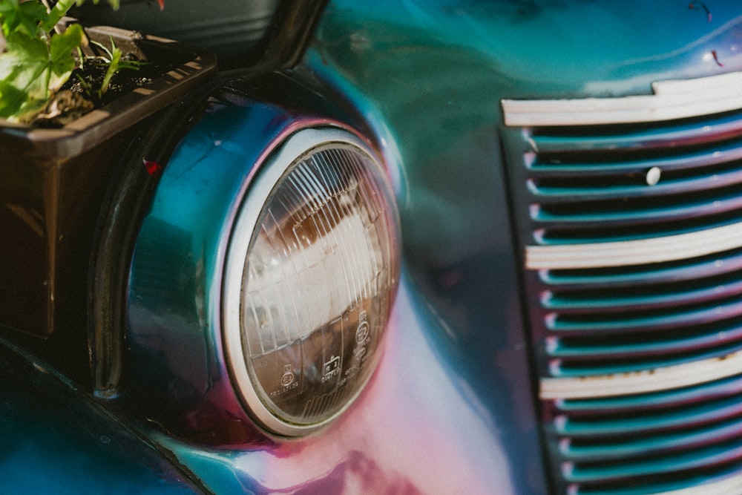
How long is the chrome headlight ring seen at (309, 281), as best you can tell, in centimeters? About 19 centimetres
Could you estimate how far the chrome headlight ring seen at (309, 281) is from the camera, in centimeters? About 62 centimetres
